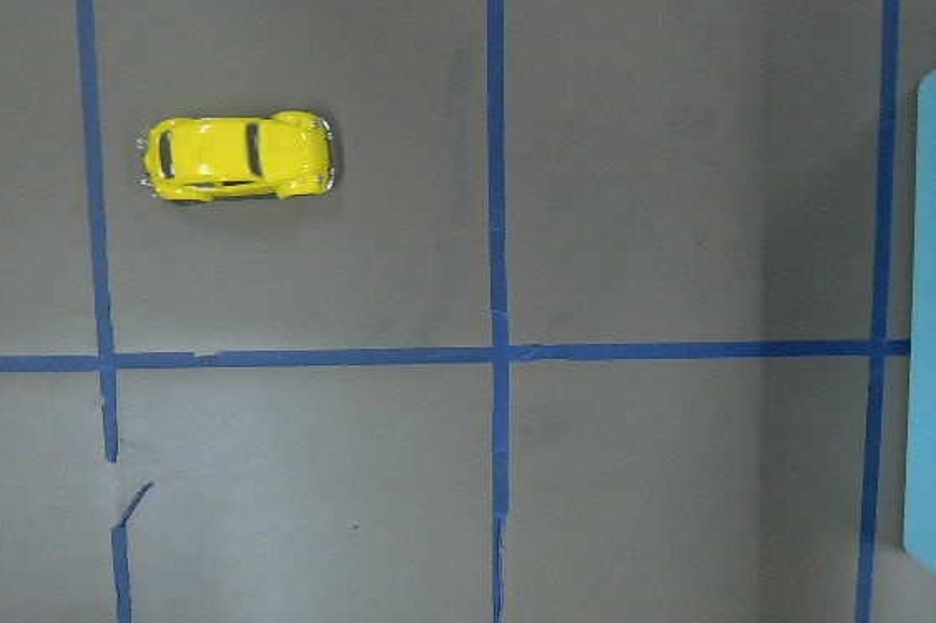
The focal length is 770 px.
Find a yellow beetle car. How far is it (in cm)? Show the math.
Pixel: (251, 156)
Edges: (145, 163), (329, 152)
Size in the image = √((329 − 145)² + (163 − 152)²) = 184 px
Physical size ≈ 10.7 cm
Distance = focal length × physical size / size in the image = 770 × 10.7 / 184 = 44.8 cm
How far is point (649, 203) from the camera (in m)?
0.471
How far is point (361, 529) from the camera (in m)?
0.497
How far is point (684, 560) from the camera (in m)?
0.502
